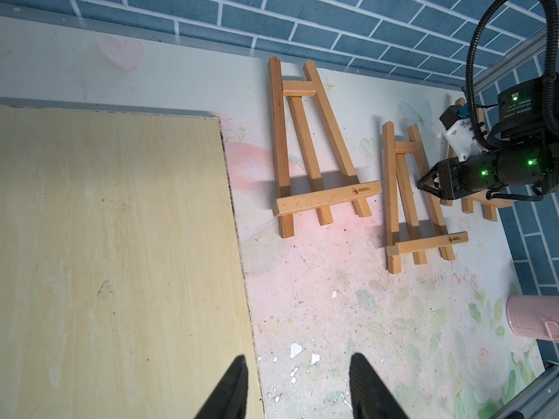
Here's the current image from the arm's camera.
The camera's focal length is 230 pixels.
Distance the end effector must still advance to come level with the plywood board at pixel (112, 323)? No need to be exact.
Roughly 12 centimeters.
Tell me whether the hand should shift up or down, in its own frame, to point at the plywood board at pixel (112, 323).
Down.
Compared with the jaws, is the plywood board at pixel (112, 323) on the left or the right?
Left.
